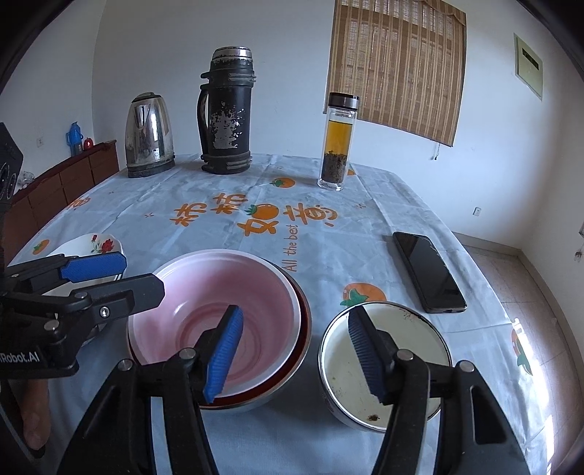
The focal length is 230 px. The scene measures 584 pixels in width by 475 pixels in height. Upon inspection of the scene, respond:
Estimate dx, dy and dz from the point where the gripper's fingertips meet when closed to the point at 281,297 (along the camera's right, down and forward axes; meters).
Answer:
(-0.010, -0.004, 0.025)

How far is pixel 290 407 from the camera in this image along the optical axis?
0.140 metres

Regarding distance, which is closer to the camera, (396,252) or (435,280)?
(435,280)

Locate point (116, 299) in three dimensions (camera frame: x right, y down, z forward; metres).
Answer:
(-0.083, 0.022, 0.079)

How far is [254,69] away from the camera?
127.5cm

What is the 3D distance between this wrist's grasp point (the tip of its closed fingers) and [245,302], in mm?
63

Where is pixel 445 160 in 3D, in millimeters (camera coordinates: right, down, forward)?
(1341, -808, 1543)

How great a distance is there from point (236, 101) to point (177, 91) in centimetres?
163.2

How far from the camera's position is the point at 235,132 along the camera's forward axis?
18.26 inches

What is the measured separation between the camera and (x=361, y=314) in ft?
0.350

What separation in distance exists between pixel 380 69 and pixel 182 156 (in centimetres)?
161.2

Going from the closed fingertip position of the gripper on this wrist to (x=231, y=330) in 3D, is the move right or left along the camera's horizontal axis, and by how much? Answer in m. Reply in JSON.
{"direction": "left", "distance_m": 0.031}

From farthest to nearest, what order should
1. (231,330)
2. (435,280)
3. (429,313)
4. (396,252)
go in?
(396,252), (435,280), (429,313), (231,330)

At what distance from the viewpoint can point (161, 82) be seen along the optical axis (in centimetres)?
128.0

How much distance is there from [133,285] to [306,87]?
178.2cm

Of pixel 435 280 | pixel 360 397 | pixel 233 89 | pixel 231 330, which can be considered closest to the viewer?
pixel 231 330

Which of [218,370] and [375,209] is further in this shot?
[375,209]

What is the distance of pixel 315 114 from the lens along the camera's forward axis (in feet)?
4.864

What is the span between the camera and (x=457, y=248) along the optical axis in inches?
13.45

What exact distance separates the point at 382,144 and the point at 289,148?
2.505 feet

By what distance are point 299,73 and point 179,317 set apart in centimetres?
178.7

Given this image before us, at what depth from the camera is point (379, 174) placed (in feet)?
2.147

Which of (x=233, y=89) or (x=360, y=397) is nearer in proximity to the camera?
(x=360, y=397)

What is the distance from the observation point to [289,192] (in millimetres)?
444

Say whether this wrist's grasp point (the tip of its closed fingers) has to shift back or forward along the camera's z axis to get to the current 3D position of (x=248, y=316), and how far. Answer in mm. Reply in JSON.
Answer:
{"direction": "forward", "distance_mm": 45}

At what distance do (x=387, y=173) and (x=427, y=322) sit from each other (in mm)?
639

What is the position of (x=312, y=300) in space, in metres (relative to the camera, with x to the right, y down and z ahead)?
(0.019, 0.051, 0.229)
